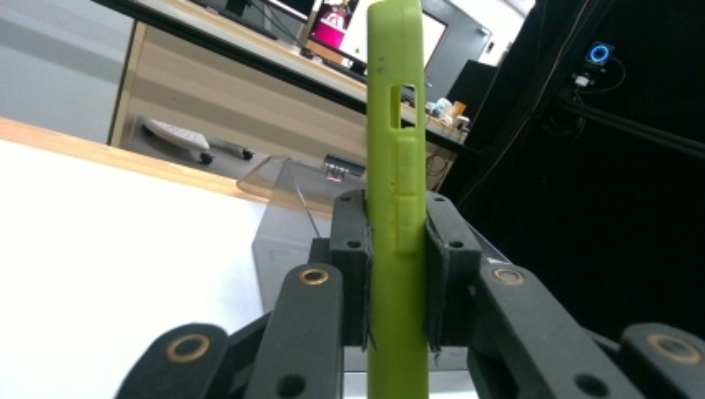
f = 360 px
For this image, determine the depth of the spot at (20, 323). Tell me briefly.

Around 20.3 cm.

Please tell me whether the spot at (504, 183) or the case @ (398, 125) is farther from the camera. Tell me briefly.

The spot at (504, 183), it's more distant.

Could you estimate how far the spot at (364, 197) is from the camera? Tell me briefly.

It's 11.0 cm away.

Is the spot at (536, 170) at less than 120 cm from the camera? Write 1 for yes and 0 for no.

0

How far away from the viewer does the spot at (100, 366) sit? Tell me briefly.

The spot at (100, 366) sits about 20.2 cm away.

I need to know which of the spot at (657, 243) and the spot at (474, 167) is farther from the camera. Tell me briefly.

Looks like the spot at (474, 167).

